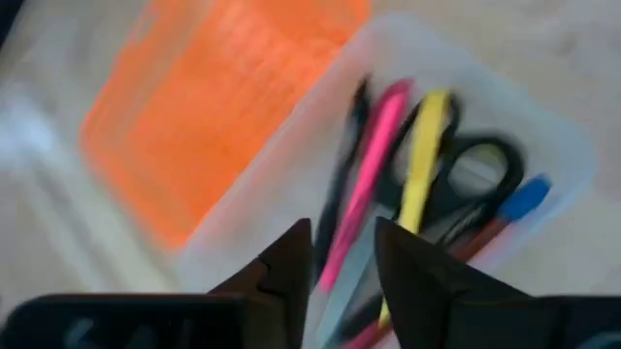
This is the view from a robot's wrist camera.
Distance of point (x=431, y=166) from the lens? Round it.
17 centimeters
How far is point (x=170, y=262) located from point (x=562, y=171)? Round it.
27 centimeters
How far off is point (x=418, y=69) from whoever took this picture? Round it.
19 centimeters
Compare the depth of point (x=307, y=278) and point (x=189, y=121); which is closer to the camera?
point (x=307, y=278)
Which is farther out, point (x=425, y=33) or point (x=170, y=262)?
point (x=170, y=262)
